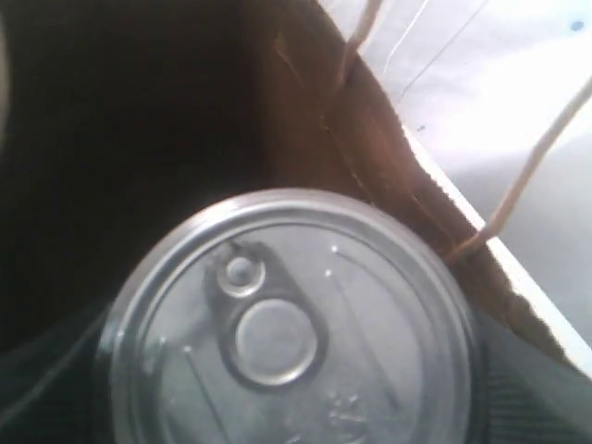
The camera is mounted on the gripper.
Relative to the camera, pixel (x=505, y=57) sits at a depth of 47 cm.
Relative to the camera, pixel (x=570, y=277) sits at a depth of 49 cm.
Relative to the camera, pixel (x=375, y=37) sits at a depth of 58 cm.
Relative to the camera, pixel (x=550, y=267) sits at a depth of 49 cm.
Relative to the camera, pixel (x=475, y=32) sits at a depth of 48 cm.
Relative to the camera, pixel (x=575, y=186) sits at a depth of 47 cm.
